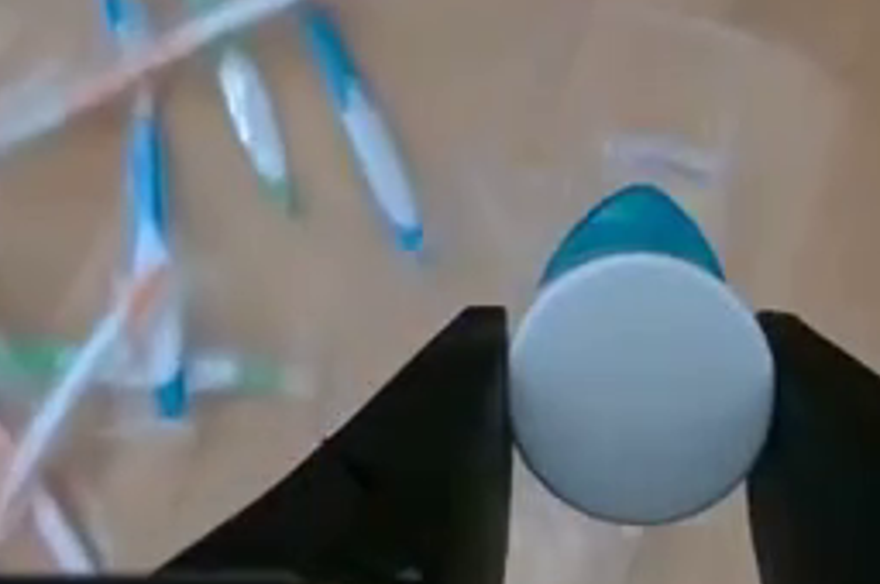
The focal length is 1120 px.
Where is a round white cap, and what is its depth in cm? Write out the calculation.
Position in the image: (637, 365)
Endpoints: (641, 255), (641, 523)
Apparent size = 523 - 255 = 268 px
Actual size: about 2.3 cm
Distance from the camera = focal length * actual size / apparent size = 1120 * 2.3 / 268 = 9.6 cm
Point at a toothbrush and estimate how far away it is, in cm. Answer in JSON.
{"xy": [362, 125], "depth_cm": 39.3}
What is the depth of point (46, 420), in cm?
36.0
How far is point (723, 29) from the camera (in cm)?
39.4
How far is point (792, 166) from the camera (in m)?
0.366
